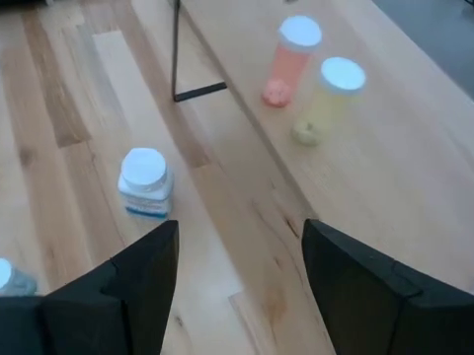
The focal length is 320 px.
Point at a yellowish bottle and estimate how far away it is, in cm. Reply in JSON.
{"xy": [343, 77], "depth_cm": 19.2}
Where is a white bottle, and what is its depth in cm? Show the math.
Location: (145, 178)
Edge pixels: (119, 181), (172, 184)
Size in the image = sqrt((172 - 119)^2 + (184 - 181)^2) = 53 px
True size: about 5.0 cm
Distance from the camera = focal length * true size / size in the image = 320 * 5.0 / 53 = 30.2 cm
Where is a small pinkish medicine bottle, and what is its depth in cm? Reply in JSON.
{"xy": [299, 30], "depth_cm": 20.7}
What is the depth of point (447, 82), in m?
0.291
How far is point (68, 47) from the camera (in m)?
0.464
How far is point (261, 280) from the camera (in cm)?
33.6
